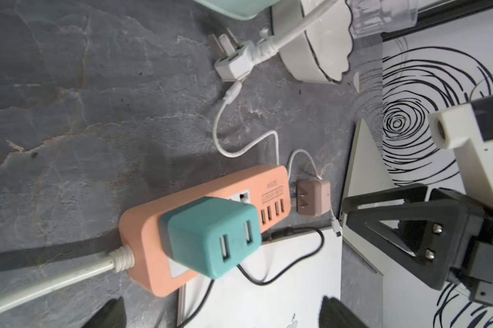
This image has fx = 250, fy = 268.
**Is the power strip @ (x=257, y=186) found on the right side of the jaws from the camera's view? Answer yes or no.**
yes

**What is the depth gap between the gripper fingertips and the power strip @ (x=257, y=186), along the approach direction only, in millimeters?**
Roughly 123mm ahead of the tips.

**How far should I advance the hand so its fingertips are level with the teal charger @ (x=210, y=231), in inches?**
1.2in.

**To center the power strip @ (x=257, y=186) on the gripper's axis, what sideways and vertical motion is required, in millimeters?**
The gripper should go 31mm to the right and 22mm down.

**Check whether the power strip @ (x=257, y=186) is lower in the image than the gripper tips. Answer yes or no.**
No.

